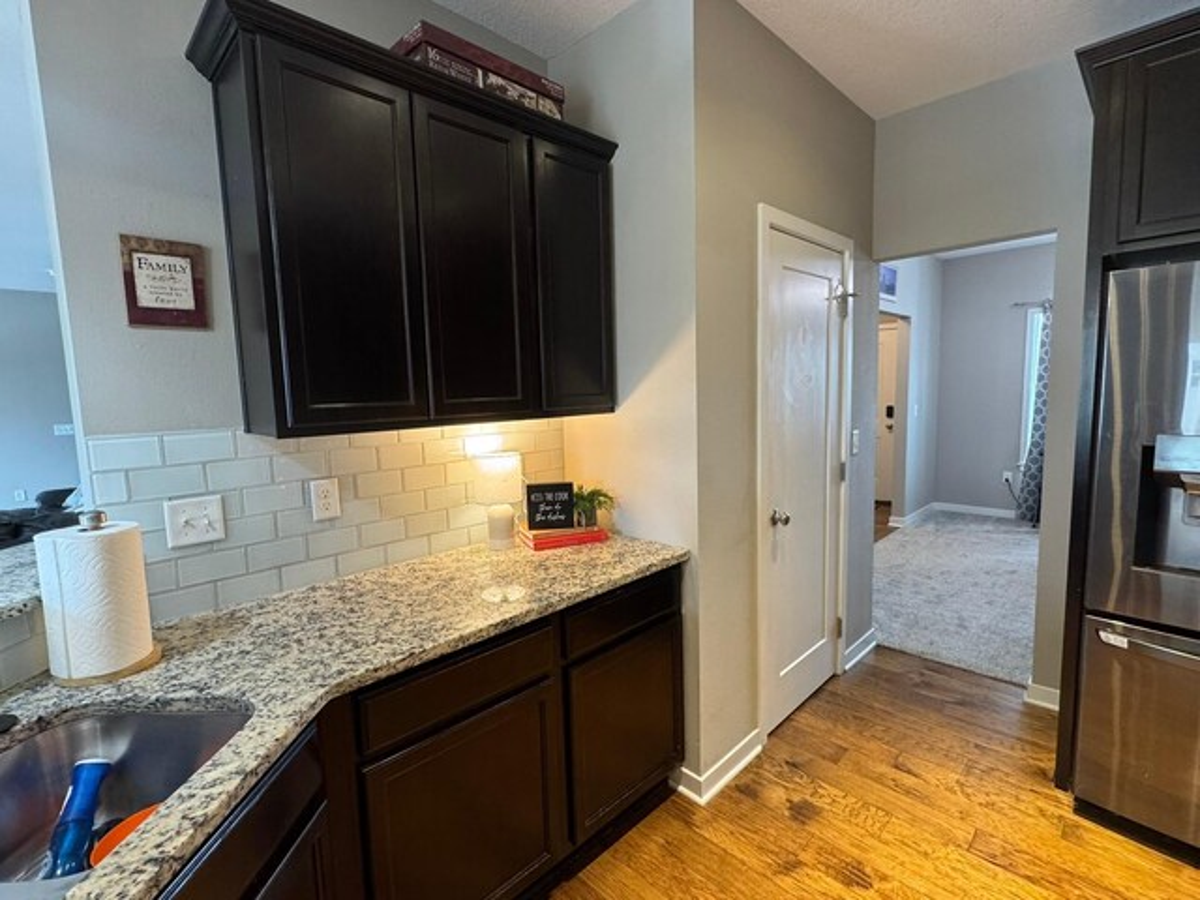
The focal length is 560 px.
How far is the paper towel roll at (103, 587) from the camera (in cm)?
113.8
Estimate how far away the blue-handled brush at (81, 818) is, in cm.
91.6
